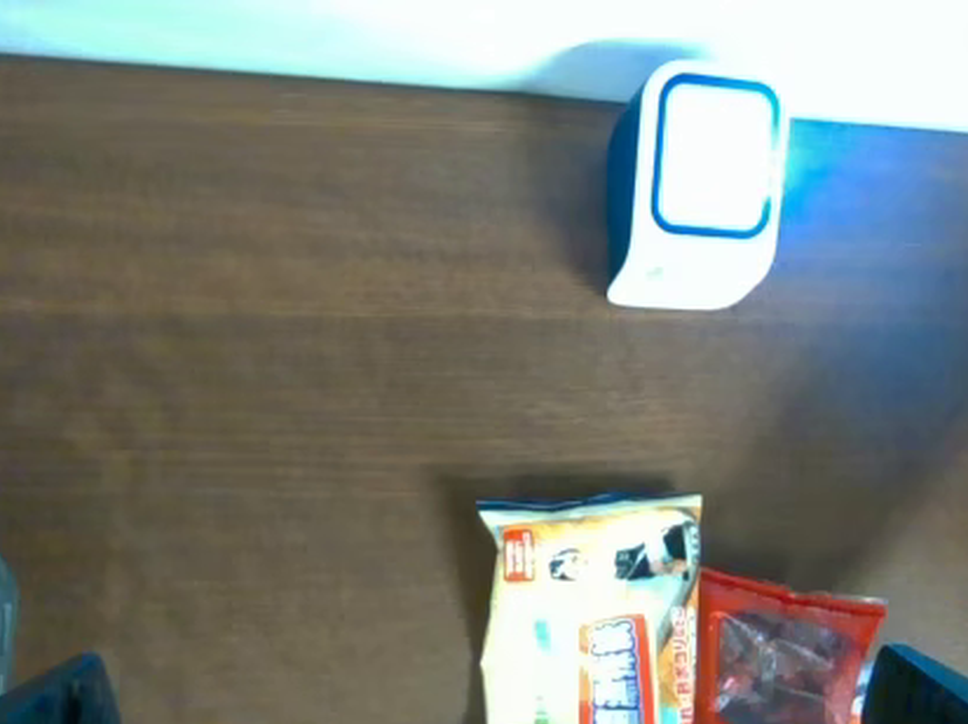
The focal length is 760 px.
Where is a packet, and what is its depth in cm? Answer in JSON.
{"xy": [591, 643], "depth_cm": 41.3}
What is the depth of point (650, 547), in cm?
42.5
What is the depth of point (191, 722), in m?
0.396
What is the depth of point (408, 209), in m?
0.464
